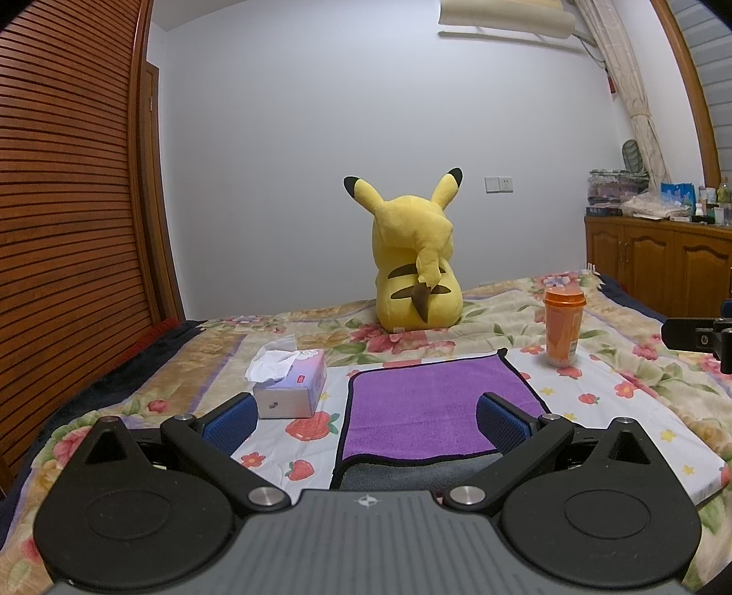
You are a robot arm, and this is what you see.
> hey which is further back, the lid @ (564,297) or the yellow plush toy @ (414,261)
yellow plush toy
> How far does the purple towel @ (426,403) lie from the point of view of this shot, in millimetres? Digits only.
501
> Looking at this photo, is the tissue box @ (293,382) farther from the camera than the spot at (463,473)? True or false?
True.
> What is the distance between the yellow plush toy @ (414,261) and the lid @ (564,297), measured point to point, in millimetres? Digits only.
420
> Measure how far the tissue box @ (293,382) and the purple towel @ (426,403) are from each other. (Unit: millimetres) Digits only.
203
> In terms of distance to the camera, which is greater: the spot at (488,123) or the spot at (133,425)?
spot at (488,123)
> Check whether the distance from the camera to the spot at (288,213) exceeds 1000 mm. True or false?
True.
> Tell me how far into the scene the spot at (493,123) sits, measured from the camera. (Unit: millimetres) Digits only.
1642
